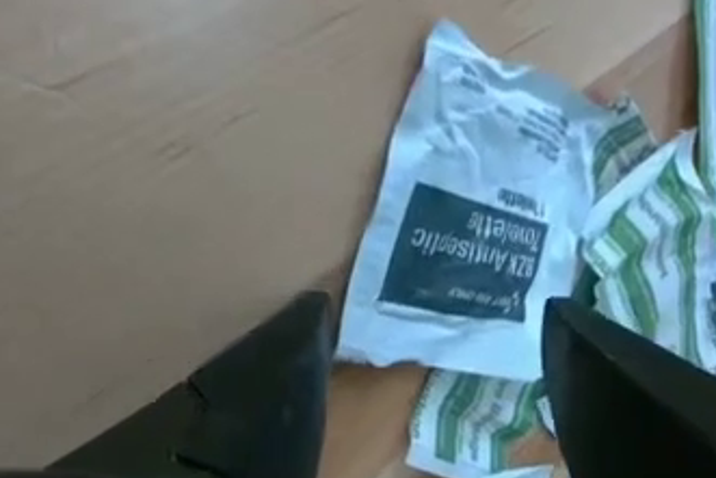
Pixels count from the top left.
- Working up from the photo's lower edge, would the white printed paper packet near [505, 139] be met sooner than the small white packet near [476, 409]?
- no
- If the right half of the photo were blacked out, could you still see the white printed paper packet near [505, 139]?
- no
